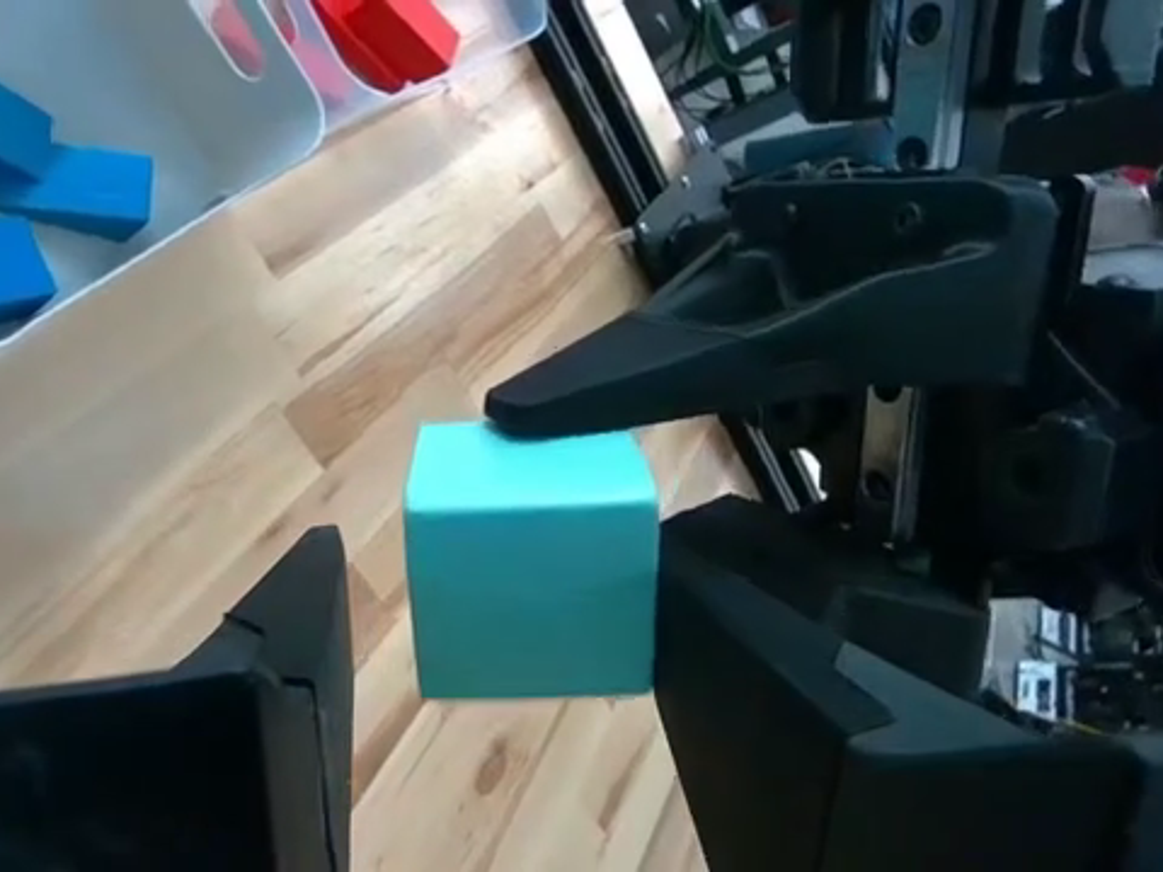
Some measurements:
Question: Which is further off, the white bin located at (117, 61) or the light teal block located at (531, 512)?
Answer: That's the white bin.

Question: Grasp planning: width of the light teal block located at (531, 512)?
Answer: Around 1.3 in, I'd say.

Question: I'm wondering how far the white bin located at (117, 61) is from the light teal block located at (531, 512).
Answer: Around 14.2 in, point to point.

